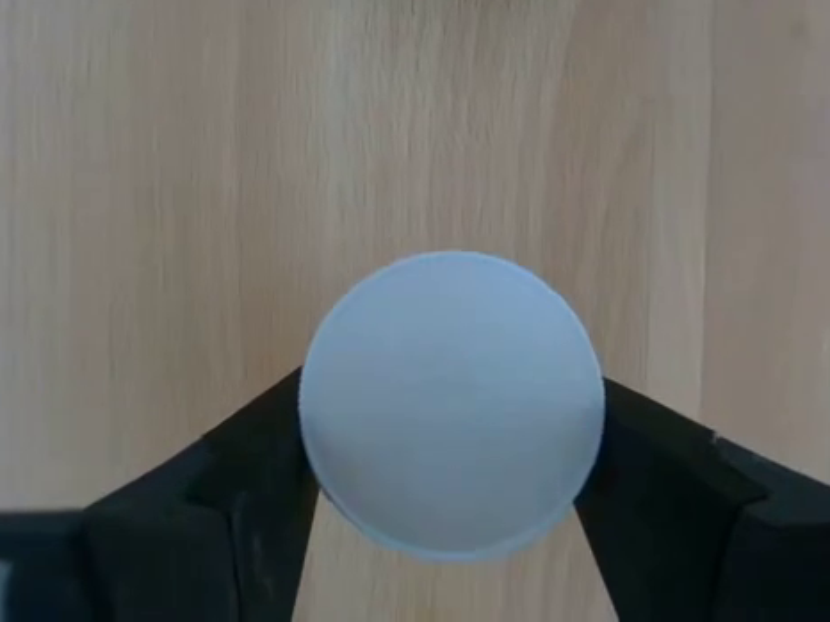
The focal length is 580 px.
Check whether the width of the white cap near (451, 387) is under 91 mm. Yes.
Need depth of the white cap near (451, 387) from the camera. The depth is 8.7 cm.
